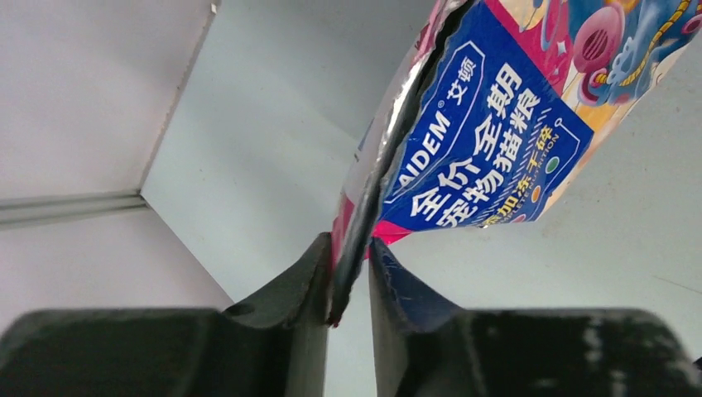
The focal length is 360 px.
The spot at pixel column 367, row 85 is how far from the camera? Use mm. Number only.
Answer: 436
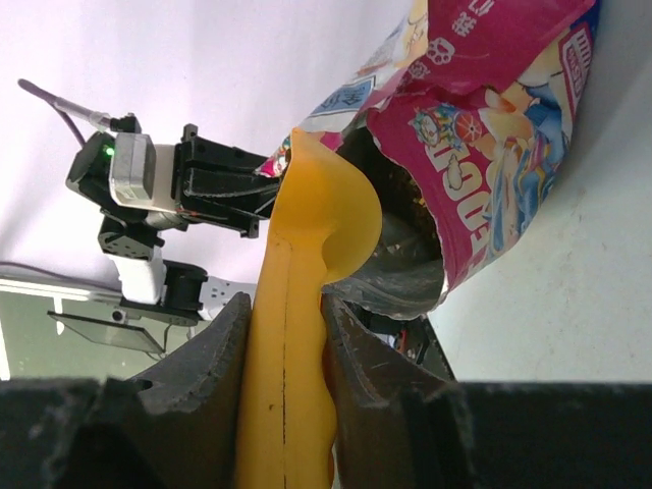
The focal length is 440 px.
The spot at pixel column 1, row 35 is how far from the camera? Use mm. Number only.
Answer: 755
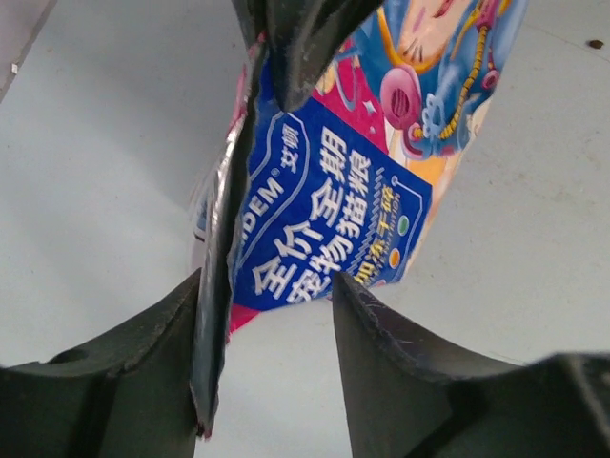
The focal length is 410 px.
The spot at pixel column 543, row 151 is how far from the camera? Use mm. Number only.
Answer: 372
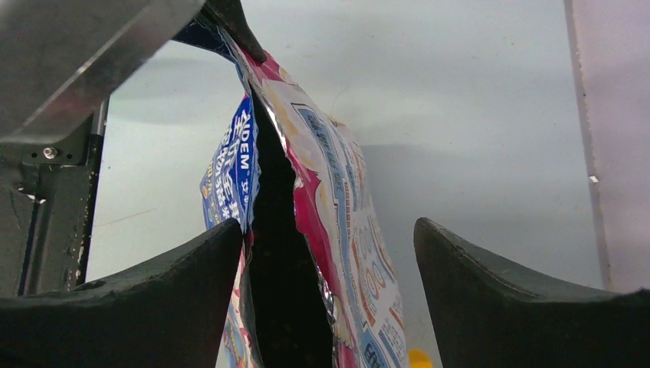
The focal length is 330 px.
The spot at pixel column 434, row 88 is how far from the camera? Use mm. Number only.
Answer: 501
